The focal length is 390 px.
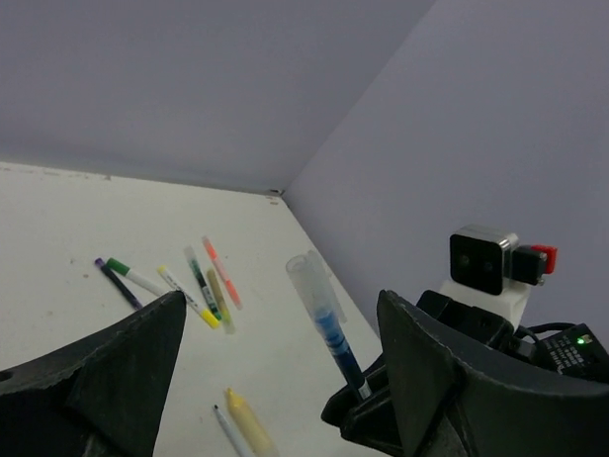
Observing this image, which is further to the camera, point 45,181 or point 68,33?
point 45,181

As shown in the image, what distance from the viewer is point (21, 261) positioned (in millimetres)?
454

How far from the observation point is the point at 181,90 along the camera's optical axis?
0.66m

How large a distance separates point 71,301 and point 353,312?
547 millimetres

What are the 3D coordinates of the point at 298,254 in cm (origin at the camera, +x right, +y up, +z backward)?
(-1.4, -5.8, -85.6)

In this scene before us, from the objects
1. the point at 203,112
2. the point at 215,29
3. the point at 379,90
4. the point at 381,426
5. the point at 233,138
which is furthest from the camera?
the point at 379,90

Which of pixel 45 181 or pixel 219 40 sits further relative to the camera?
pixel 219 40

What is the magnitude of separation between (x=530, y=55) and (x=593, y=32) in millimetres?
95

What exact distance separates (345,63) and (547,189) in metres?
0.47

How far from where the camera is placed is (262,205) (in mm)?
915

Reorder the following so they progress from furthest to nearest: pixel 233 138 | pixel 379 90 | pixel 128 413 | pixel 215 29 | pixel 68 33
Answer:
pixel 379 90 > pixel 233 138 > pixel 215 29 > pixel 68 33 > pixel 128 413

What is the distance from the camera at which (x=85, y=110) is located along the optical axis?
1.953ft

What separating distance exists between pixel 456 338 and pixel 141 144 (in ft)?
2.33

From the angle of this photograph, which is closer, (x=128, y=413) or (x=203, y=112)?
(x=128, y=413)

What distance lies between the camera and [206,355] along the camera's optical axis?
0.52 m

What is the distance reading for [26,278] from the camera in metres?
0.44

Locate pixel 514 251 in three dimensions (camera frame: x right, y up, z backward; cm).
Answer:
(14.1, -1.6, -25.5)

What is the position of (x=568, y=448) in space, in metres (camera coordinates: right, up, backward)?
(0.036, -0.030, -0.051)

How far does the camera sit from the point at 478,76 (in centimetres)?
77.1

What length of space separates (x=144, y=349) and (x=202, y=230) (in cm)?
61.6

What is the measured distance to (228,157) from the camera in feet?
2.79

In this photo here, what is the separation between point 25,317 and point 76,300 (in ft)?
0.19

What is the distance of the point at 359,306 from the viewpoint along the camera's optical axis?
915mm
